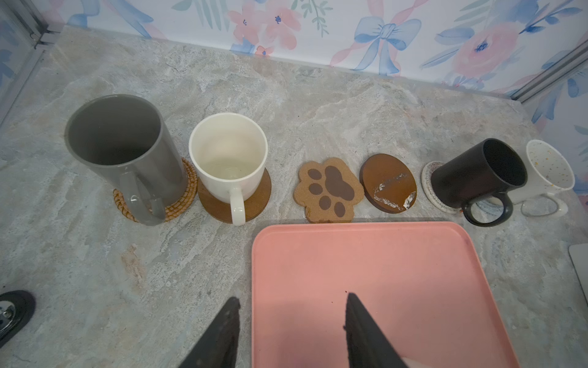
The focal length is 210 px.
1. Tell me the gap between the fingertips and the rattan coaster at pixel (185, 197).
248 millimetres.
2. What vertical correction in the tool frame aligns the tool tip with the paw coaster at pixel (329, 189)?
Down 69 millimetres.
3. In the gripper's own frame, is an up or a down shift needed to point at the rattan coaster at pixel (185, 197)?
Down.
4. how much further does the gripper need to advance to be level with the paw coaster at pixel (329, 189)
240 millimetres.
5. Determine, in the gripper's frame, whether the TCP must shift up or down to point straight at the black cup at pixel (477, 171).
Down.
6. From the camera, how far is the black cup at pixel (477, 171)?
325 millimetres.
